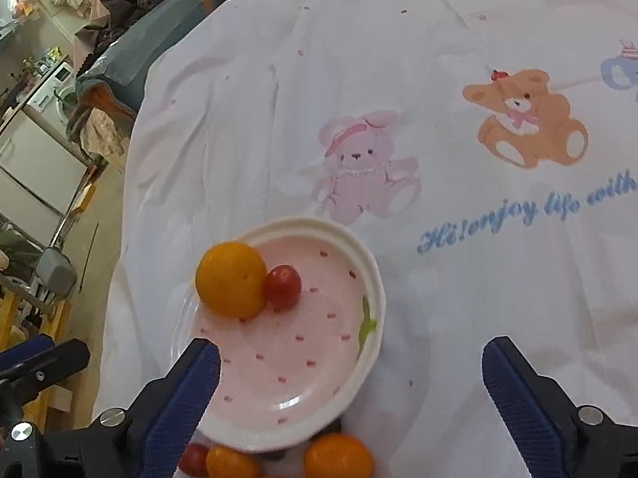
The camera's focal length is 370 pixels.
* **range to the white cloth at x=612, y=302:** 0.191 meters
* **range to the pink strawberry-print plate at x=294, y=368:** 0.267 meters
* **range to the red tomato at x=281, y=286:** 0.286 meters
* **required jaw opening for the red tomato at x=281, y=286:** 0.032 meters
